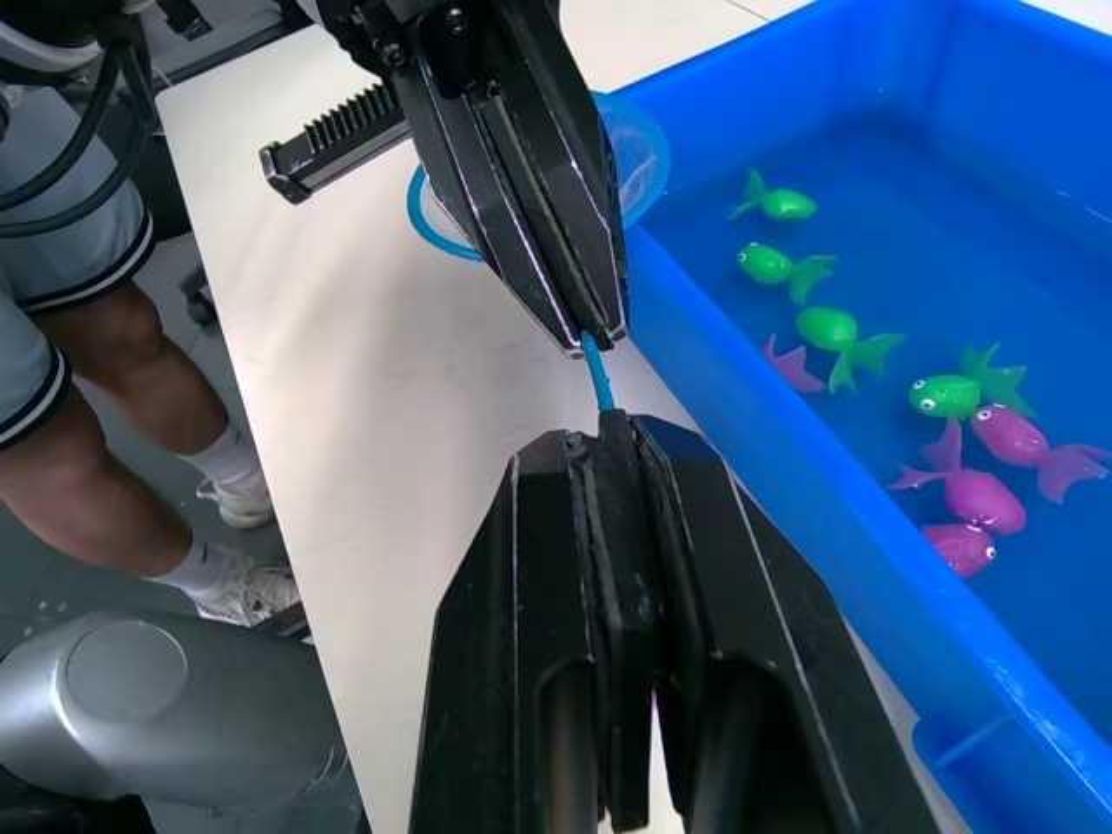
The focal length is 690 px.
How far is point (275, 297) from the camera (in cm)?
38.7
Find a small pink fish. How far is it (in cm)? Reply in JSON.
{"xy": [966, 548], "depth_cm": 20.7}
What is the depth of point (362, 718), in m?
0.237
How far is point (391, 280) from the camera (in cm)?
37.7
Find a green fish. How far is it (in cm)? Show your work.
Pixel: (827, 329)
Edges: (804, 338), (883, 370)
Apparent span = √((883 - 804)² + (370 - 338)²) = 85 px
True span ≈ 3.1 cm
Distance from the camera = focal length × true span / apparent span = 690 × 3.1 / 85 = 25.2 cm
